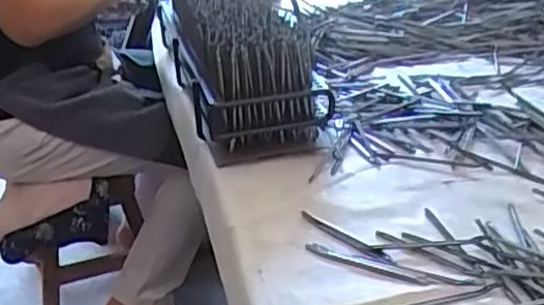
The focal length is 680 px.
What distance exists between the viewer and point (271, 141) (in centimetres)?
82.1

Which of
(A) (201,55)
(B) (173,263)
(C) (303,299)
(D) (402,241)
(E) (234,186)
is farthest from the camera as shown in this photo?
(B) (173,263)

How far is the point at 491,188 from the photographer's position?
74.3cm

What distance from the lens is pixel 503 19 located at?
1.245m

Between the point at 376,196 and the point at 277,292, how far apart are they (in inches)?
7.37

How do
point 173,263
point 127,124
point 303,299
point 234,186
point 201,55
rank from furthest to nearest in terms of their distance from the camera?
point 173,263
point 127,124
point 201,55
point 234,186
point 303,299

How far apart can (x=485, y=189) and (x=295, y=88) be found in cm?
23.5

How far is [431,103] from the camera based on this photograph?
0.900 meters

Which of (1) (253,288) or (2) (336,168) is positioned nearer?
(1) (253,288)

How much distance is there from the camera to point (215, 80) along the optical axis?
0.816m

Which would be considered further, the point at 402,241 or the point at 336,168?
the point at 336,168

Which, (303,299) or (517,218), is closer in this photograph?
(303,299)

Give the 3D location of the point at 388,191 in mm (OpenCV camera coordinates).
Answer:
(126, 43, 742)

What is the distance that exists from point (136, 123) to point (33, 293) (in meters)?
0.518

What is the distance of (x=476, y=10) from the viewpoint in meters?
1.263

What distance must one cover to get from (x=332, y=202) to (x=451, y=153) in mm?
168

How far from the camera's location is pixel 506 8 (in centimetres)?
123.8

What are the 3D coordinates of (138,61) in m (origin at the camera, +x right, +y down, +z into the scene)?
(-0.246, -0.167, 1.243)

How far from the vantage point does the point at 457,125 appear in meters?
0.851

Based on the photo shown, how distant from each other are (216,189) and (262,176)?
55 mm

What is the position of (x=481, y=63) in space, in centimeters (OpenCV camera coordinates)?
(32.4, -13.7, 107.6)

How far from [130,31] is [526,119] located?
2.438 ft

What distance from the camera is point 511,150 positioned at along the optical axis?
81.2 cm
